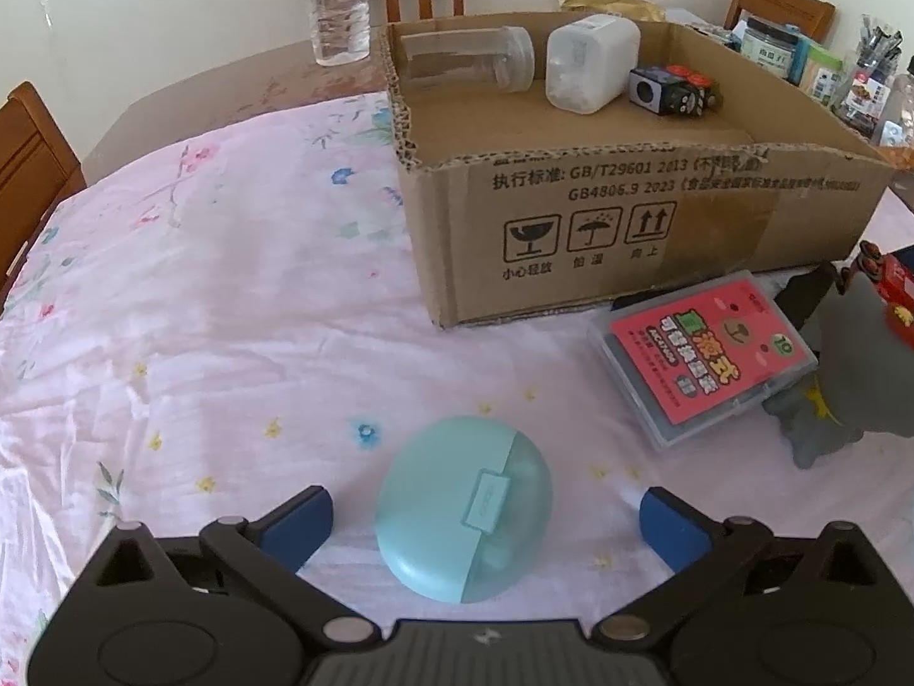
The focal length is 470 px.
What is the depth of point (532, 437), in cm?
16.3
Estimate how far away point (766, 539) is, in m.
0.081
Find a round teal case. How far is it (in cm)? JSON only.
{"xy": [457, 512], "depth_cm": 12.5}
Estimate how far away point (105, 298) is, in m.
0.201
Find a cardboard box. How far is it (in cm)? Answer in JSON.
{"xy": [618, 233], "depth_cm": 16.3}
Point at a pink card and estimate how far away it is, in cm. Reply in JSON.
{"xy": [700, 360], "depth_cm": 15.6}
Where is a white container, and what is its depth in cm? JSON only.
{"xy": [587, 65], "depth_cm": 24.6}
